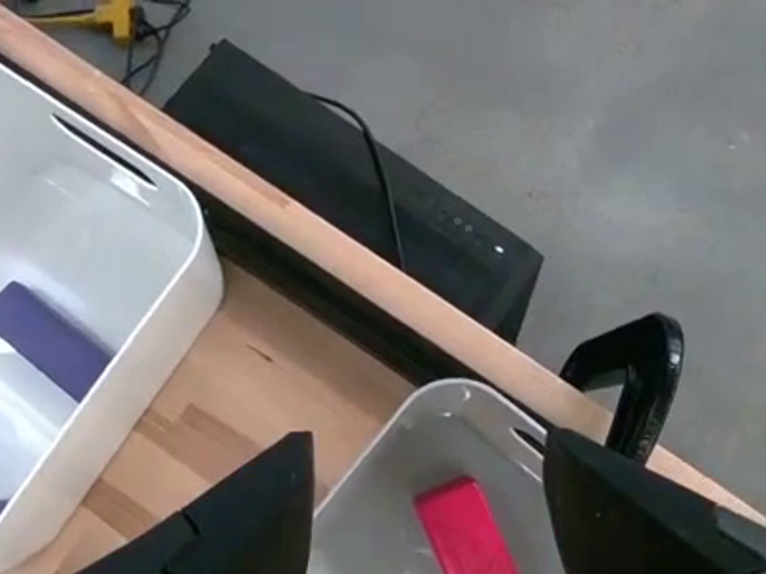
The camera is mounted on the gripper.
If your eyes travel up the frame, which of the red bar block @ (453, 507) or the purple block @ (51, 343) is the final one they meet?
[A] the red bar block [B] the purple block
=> B
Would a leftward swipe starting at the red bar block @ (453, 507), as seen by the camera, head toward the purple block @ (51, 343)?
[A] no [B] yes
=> B
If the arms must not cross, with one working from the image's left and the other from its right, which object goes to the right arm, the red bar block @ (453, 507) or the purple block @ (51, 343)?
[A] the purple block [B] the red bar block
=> B
